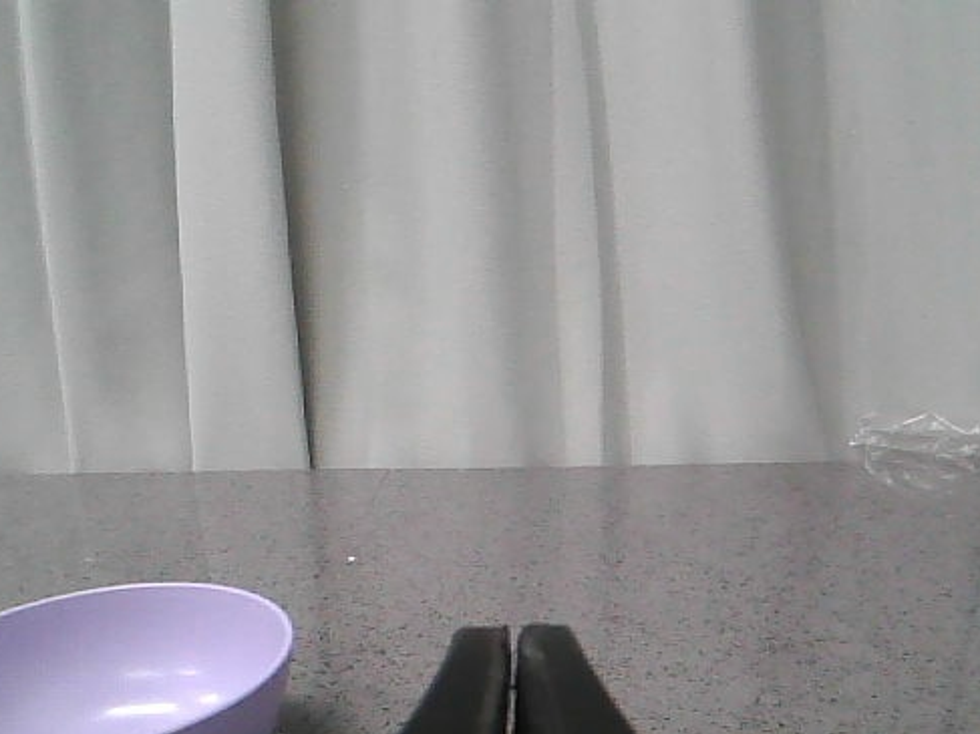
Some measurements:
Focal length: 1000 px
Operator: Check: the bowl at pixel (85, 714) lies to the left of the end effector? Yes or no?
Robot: yes
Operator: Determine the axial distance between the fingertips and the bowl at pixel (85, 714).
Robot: approximately 22.5 cm
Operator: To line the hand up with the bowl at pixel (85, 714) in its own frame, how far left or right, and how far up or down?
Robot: left 16.2 cm, down 16.2 cm
